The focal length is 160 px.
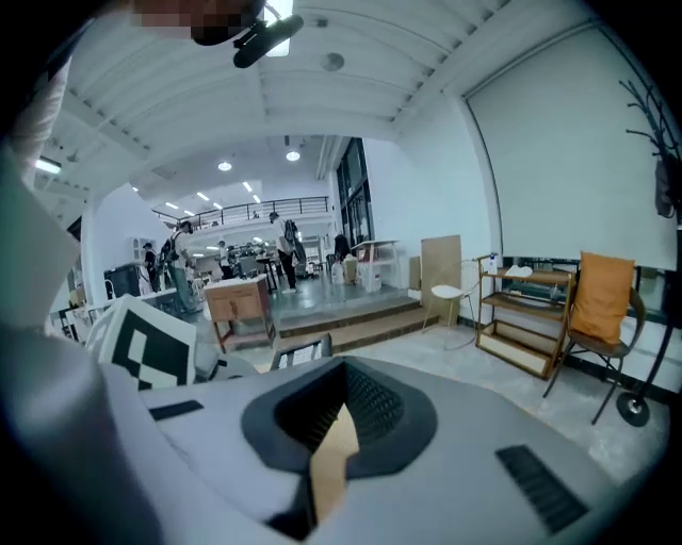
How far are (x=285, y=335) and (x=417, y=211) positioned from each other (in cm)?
234.0

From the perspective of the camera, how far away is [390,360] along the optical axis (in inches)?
48.65

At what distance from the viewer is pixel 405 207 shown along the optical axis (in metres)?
2.285

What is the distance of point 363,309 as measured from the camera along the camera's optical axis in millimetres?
2002

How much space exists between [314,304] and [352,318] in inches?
24.25

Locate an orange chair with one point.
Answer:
[599,300]

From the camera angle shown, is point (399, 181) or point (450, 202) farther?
point (399, 181)

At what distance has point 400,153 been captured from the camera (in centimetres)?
208.0

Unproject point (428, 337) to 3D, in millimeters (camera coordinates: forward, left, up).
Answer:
(1454, -859, -630)

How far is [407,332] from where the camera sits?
1.618 metres

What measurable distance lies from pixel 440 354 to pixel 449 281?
2.939 feet

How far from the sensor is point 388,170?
248.6cm

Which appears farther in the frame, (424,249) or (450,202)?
(424,249)

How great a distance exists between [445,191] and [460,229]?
1.586 ft

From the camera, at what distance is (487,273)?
3.229ft

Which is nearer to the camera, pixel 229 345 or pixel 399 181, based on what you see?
pixel 229 345

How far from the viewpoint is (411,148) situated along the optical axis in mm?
1816

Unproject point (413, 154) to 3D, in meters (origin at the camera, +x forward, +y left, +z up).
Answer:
(1.817, -0.975, 1.696)
